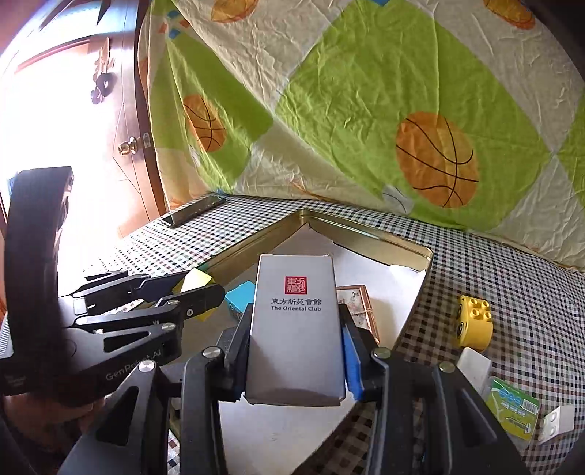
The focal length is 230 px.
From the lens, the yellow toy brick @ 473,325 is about 14.8 cm away.
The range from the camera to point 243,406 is 14.1 cm.
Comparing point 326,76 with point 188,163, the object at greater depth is point 188,163.
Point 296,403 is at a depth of 7.5 cm.
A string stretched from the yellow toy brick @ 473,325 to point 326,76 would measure 41.1 cm.
